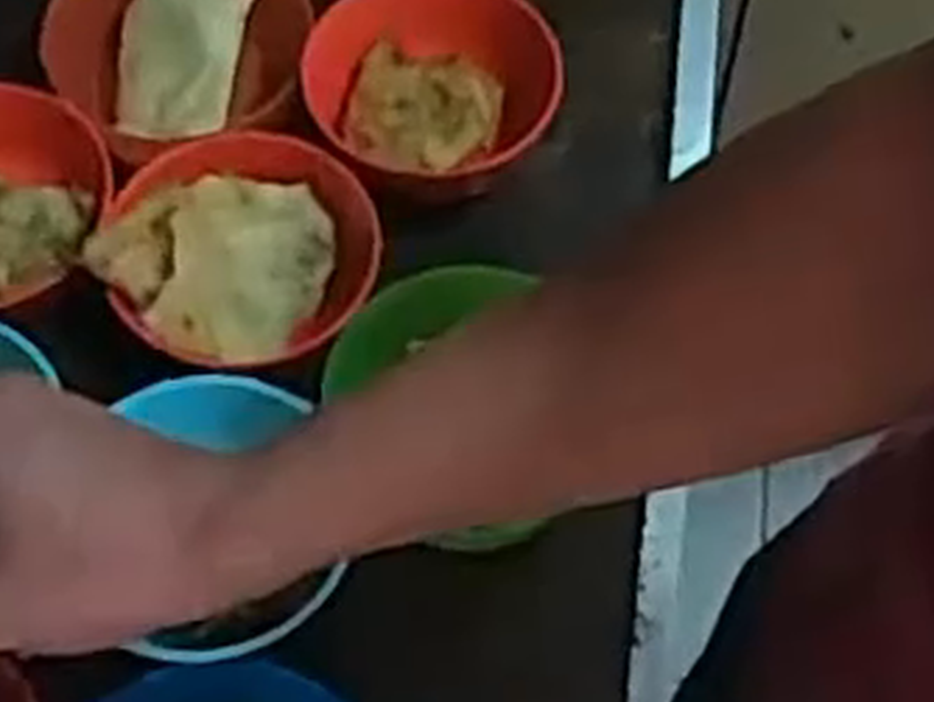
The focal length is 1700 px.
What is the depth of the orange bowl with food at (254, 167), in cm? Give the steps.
Edge pixels: (97, 233), (382, 233)
Real size ~ 11.8 cm
Apparent size = 382 - 97 = 285 px
Depth = focal length * real size / apparent size = 1700 * 11.8 / 285 = 70.4 cm
